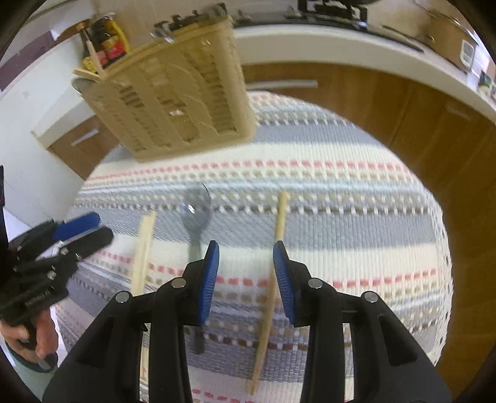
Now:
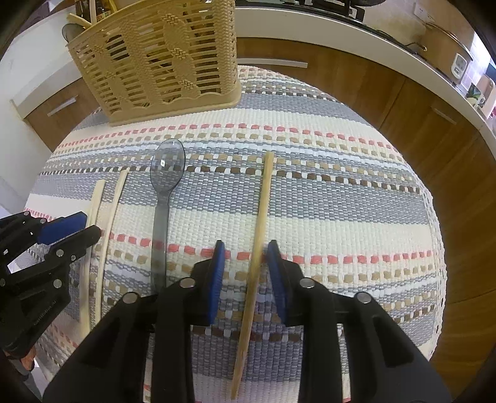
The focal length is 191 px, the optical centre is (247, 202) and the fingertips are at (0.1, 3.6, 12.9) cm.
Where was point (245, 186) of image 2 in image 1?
[263, 223]
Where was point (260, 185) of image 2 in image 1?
[276, 222]
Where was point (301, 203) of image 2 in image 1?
[311, 236]
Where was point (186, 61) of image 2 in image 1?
[199, 106]
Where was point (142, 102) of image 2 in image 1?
[164, 143]
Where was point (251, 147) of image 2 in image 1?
[267, 184]
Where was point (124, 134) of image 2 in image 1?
[151, 171]
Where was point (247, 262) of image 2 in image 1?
[265, 288]
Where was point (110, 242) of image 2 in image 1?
[150, 271]
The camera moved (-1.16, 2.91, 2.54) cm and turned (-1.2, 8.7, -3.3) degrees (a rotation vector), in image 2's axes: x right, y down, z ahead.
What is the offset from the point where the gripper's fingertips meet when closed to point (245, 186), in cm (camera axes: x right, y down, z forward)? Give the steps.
Match in image 1: (263, 223)
Lens distortion: small
Without the rotation = (263, 223) rotated by (1.2, -8.7, 3.3) degrees = (233, 219)
Shift in y = 219 − 186 = 33 px
Pixels from centre = 219 − 202 = 17 px
Depth = (focal length × move down − pixels from centre × move ahead) / shift = (191 × 2.91 − 17 × 2.54) / 33 = (555.81 − 43.18) / 33 = 512.63 / 33 = 15.5 cm
Right of the camera = (x − centre x) × depth / focal length = (245 − 247) × 15.5 / 191 = -0.2 cm
Down from the camera = (y − centre y) × depth / focal length = (186 − 202) × 15.5 / 191 = -1.3 cm
From the fingertips = (right, down, depth) − fingertips = (-0.2, -1.3, 15.5) − (0.1, 3.6, 12.9) = (-0.3, -4.9, 2.6) cm
Between the fingers? no
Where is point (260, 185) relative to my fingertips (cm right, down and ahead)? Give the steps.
Match in image 1: (276, 222)
Lens distortion: small
Without the rotation = (276, 222) rotated by (1.2, -8.7, 3.3) degrees = (246, 219)
Shift in y = 219 − 185 = 34 px
Pixels from centre = 219 − 202 = 17 px
Depth = (focal length × move down − pixels from centre × move ahead) / shift = (191 × 2.91 − 17 × 2.54) / 34 = (555.81 − 43.18) / 34 = 512.63 / 34 = 15.1 cm
Right of the camera = (x − centre x) × depth / focal length = (260 − 247) × 15.1 / 191 = 1.0 cm
Down from the camera = (y − centre y) × depth / focal length = (185 − 202) × 15.1 / 191 = -1.3 cm
From the fingertips = (right, down, depth) − fingertips = (1.0, -1.3, 15.1) − (0.1, 3.6, 12.9) = (0.9, -4.9, 2.2) cm
Between the fingers? no
